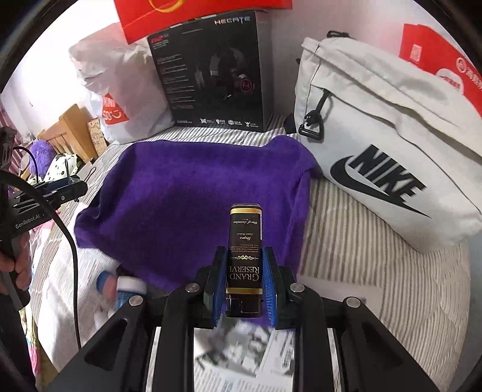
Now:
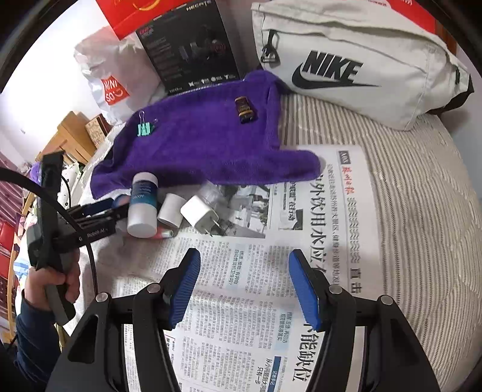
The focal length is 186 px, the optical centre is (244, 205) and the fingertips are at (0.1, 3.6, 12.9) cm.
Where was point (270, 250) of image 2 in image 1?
[258, 387]
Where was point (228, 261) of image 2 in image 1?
[217, 387]
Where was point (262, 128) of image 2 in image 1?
[282, 233]
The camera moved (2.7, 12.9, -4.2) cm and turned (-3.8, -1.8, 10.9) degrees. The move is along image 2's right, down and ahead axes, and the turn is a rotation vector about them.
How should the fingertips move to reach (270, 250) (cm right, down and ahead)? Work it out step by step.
Match in image 1: (258, 387)
Lens distortion: too large to triangulate
Depth: about 17.2 cm
Right of the camera = (x - centre x) * depth / focal length = (270 - 244) * 17.2 / 186 = 2.4 cm
Down from the camera = (y - centre y) * depth / focal length = (250 - 205) * 17.2 / 186 = 4.2 cm
Offset = (right, down, depth) - fingertips = (2.4, 4.2, 17.2) - (0.1, 3.6, 12.9) = (2.3, 0.6, 4.3) cm
If I closed now, would that point be between the fingertips? no
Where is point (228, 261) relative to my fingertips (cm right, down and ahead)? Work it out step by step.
Match in image 1: (217, 387)
Lens distortion: too large to triangulate
Depth: about 17.6 cm
Right of the camera: about -1.6 cm
Down from the camera: about 5.5 cm
Offset = (right, down, depth) - fingertips = (-1.6, 5.5, 17.6) - (0.1, 3.6, 12.9) = (-1.7, 1.9, 4.7) cm
If I closed now, would that point be between the fingertips? no
